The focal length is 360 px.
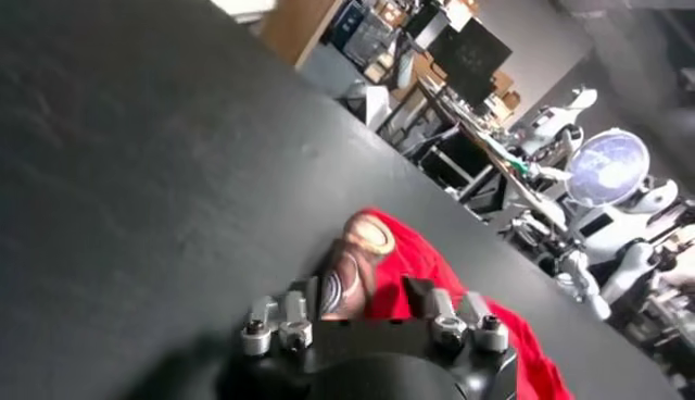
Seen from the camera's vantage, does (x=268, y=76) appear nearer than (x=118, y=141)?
No

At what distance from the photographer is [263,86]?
0.418 meters

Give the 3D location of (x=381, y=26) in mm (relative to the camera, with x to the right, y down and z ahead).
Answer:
(515, -2702, 5511)

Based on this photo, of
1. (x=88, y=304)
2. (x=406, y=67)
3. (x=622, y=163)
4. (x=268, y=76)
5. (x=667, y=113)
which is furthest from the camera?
(x=667, y=113)

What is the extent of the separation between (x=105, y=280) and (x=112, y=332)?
2.3 centimetres

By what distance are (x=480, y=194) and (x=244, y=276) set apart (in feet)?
10.439

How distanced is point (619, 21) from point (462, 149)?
3932mm

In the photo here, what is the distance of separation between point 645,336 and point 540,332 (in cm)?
357.3

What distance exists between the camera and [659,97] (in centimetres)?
537.4

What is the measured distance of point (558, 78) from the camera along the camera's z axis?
5.948 metres

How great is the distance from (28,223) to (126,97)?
127mm

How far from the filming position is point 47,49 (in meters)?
0.220

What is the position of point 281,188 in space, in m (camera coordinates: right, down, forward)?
(-0.054, -0.010, 0.290)

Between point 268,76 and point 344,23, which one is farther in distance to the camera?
point 344,23

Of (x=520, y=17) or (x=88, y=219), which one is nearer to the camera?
(x=88, y=219)

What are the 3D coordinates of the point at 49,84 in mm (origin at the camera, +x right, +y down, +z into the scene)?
(-170, -66, 201)

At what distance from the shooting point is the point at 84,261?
14.6 centimetres

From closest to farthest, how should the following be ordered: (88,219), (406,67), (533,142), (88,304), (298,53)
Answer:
1. (88,304)
2. (88,219)
3. (298,53)
4. (533,142)
5. (406,67)

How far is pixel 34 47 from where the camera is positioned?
0.703 feet

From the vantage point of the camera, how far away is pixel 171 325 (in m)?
0.152

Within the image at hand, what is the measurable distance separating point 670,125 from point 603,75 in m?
1.221

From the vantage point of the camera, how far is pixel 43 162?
165mm

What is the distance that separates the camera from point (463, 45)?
2048 millimetres
